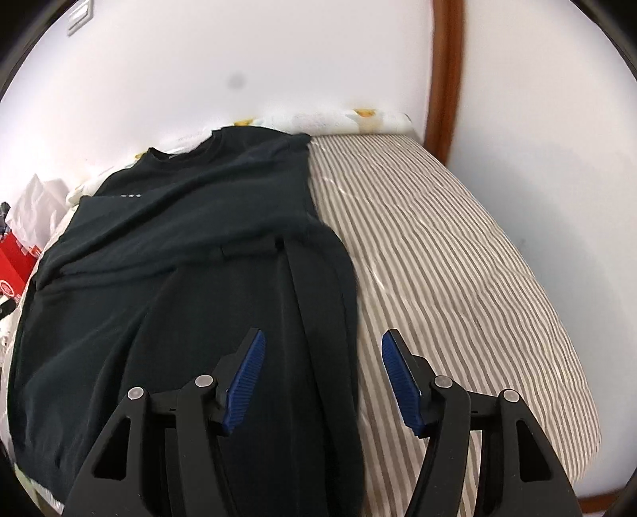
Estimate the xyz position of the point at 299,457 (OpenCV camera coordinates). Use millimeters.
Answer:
(-12, 106, 108)

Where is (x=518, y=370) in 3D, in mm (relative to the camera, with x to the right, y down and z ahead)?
(168, 87, 145)

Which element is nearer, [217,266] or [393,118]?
[217,266]

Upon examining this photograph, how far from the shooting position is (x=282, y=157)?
1.037 feet

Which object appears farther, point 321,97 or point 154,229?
point 321,97

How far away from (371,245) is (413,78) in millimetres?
462

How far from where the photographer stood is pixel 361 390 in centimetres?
15.5

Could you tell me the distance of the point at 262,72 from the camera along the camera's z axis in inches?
14.23

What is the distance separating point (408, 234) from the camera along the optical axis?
0.828 feet

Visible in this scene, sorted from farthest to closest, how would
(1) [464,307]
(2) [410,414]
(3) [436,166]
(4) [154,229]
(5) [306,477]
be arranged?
(3) [436,166], (4) [154,229], (1) [464,307], (5) [306,477], (2) [410,414]

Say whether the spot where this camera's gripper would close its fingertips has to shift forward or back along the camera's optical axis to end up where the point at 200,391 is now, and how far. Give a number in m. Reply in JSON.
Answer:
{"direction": "back", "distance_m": 0.063}

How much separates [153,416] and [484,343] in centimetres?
22.6

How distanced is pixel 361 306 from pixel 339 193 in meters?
0.17

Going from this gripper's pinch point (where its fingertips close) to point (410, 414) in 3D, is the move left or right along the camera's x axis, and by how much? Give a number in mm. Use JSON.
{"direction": "right", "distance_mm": 30}

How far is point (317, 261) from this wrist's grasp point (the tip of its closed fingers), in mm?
89

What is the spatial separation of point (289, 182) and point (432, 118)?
1.415 ft

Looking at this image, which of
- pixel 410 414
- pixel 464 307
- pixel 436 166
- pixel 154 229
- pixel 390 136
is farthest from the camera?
pixel 390 136

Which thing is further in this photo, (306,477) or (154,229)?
(154,229)

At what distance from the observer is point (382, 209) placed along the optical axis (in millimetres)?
281

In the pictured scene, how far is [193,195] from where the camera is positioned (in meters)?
0.27

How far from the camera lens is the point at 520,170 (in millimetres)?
293

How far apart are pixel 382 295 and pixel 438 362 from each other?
0.245 feet

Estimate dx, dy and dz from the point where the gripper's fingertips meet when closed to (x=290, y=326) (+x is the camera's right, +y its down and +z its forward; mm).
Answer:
(-22, 4, 40)

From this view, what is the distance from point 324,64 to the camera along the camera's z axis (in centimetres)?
36.6

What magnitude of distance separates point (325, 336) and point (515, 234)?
412mm

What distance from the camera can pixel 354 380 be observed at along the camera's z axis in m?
0.15

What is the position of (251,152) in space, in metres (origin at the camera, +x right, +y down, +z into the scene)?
(-0.106, -0.179, 0.337)
